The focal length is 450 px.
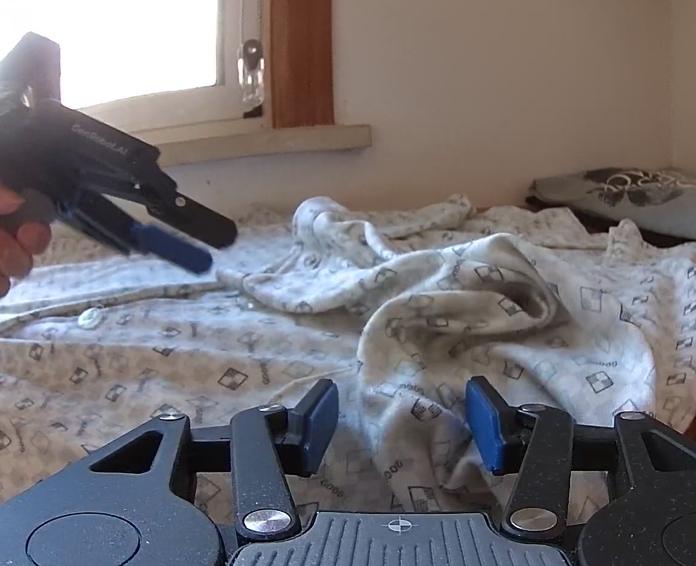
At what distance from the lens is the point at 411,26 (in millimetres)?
480

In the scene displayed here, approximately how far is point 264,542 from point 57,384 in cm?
18.7

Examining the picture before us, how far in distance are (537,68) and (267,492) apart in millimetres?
617

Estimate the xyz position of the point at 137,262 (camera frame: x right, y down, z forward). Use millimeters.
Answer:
(-181, -17, 356)

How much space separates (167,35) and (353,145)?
1.043 feet

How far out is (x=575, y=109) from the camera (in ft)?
1.796

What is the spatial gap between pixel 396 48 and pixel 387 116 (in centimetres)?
8.6

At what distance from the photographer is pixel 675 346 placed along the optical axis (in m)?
0.166

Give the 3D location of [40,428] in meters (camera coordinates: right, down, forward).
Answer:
(-0.131, 0.060, 0.150)

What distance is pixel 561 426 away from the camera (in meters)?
0.079

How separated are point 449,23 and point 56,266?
0.517 metres

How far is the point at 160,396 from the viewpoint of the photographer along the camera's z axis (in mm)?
170

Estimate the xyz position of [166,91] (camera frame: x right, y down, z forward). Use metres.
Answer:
(-0.253, -0.255, 0.540)

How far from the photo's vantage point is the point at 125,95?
53.4 cm

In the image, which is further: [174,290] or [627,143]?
[627,143]

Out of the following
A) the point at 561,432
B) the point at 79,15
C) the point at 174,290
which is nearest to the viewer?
the point at 561,432

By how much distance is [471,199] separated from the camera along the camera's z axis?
56.2 centimetres

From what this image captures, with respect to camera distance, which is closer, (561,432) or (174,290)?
(561,432)

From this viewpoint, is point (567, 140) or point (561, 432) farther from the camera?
point (567, 140)

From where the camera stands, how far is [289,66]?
0.472 metres

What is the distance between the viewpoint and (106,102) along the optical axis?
0.522 metres

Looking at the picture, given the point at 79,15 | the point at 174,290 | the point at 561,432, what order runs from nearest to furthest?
the point at 561,432 < the point at 174,290 < the point at 79,15

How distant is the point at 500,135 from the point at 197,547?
0.584 metres
